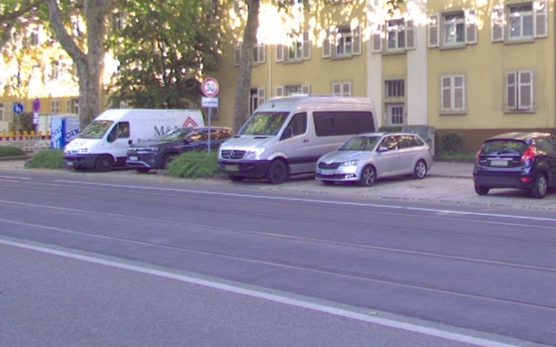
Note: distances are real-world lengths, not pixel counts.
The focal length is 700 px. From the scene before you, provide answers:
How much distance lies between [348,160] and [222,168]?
3.90 m

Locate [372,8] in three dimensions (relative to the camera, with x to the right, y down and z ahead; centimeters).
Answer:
(471, -801, 3405)

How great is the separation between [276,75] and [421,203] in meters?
24.9

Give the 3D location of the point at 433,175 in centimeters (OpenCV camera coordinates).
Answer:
(496, 8, 2192)

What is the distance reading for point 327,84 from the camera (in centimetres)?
3658

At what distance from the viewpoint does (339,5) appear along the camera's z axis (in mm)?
35751

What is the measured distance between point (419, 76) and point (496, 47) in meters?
4.18

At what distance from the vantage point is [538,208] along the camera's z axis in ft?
46.1

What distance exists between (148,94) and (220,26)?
236 inches

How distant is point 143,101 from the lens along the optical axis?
1561 inches

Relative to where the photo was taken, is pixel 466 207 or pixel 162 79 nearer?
pixel 466 207

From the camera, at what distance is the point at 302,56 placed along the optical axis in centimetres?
3770

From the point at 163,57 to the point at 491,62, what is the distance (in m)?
23.7

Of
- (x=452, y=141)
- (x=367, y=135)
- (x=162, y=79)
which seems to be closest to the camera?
(x=367, y=135)

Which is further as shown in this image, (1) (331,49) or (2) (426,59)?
(1) (331,49)

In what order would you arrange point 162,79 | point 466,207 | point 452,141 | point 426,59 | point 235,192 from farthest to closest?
point 162,79, point 426,59, point 452,141, point 235,192, point 466,207

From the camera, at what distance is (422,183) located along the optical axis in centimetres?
2033

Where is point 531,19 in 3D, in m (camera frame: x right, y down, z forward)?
(10.86, -6.40, 28.50)

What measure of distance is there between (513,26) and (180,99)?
19779 millimetres

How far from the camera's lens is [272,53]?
39.4m

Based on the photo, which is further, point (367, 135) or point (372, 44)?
point (372, 44)

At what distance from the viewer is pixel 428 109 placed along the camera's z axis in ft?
105

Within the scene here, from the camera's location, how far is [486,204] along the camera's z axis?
1489cm
